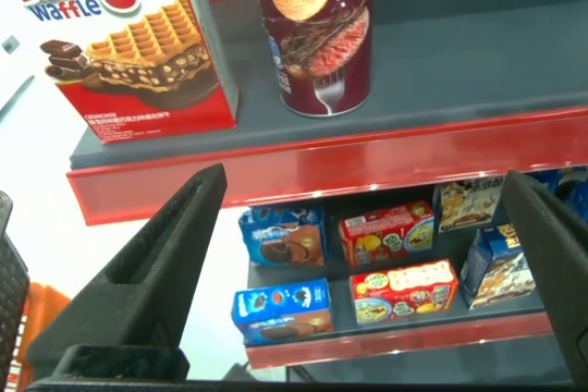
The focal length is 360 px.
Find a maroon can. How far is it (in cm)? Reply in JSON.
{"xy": [319, 28], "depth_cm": 19.2}
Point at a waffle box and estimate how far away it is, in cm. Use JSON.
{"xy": [131, 58], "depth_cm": 18.8}
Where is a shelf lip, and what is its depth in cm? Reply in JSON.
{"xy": [450, 335], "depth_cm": 51.3}
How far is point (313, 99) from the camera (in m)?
0.221
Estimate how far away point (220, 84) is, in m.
0.207
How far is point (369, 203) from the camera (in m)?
0.573
